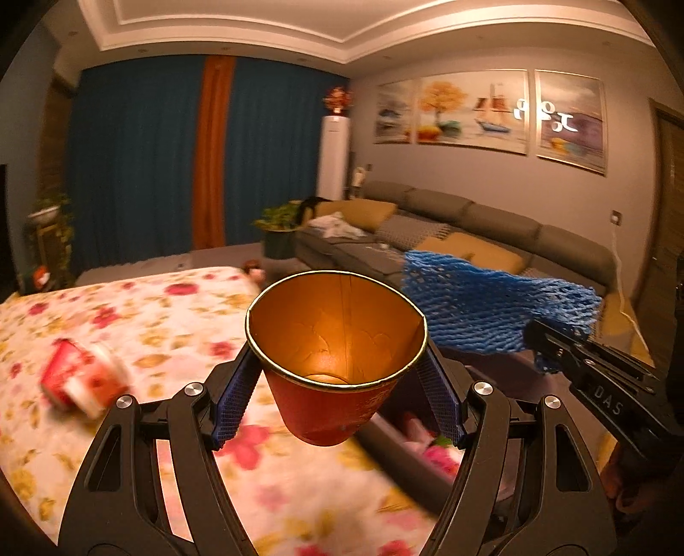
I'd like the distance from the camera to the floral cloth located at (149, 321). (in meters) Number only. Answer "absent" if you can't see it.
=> 0.36
